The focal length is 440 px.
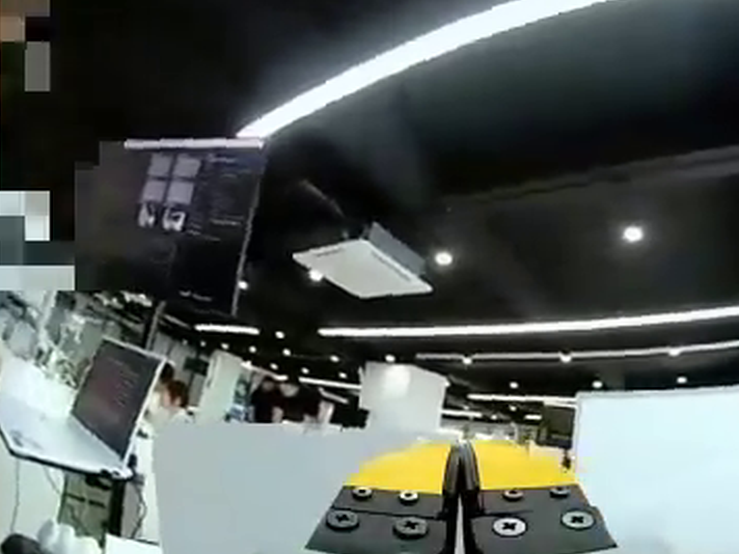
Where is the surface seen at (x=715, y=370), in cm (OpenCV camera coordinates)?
(474.5, 145.4, 462.0)

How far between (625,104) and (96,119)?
4400 mm

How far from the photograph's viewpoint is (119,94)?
3060 millimetres

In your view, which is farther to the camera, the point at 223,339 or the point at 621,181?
the point at 223,339

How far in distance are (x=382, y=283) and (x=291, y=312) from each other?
2.302 meters

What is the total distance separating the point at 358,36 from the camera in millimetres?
2173

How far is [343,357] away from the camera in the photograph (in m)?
5.491

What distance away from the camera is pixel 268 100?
2.757m

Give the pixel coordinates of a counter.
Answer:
(23, 472)

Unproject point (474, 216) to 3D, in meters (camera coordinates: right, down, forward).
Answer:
(0.812, -0.469, 3.305)

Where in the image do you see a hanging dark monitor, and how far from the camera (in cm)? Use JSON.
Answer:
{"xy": [179, 223], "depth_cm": 87.8}

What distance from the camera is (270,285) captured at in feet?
17.932

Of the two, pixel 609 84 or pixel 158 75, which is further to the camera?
pixel 158 75

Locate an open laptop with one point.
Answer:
(96, 407)

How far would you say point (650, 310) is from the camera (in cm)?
379.2

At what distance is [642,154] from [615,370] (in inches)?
155.23

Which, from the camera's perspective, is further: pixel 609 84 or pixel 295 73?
pixel 295 73

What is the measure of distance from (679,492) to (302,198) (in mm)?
3364

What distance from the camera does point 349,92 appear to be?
202.9cm

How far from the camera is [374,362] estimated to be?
18.137 ft
